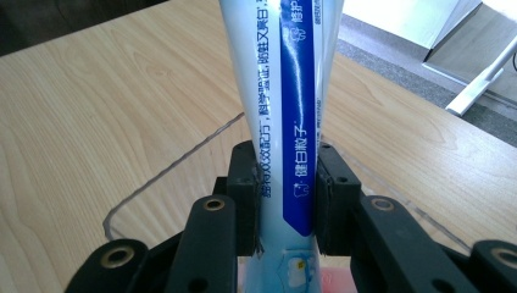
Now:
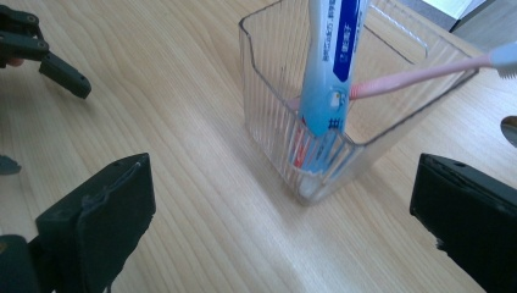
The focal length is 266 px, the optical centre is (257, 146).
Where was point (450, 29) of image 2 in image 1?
[424, 59]
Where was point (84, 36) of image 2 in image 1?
out of view
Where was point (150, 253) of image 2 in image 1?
out of view
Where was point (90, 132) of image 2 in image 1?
out of view
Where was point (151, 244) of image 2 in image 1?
out of view
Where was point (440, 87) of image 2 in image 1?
hidden
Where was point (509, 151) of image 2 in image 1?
out of view
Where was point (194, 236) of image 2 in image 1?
out of view
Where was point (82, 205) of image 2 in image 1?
on the gripper
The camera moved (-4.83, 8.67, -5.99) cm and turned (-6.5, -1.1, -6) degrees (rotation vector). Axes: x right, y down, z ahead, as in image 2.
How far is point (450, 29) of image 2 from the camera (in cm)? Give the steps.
In image 1: (424, 59)
Lens distortion: small
Corrected for the turn = (424, 59) rotated by (6.5, 1.1, 6) degrees = (449, 42)
Shift in y = 42 - 29 = 13 px
Pixels from centre = 42 - 146 = -104 px
Depth = (focal length · move down - pixels from centre · move ahead) / shift = (266 · 8.67 - (-104) · (-5.99)) / 13 = (2306.22 - 622.96) / 13 = 1683.26 / 13 = 129.5 cm
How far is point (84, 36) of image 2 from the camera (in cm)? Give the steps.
In image 1: out of view, so can't triangulate
Estimated depth ≈ 30.7 cm
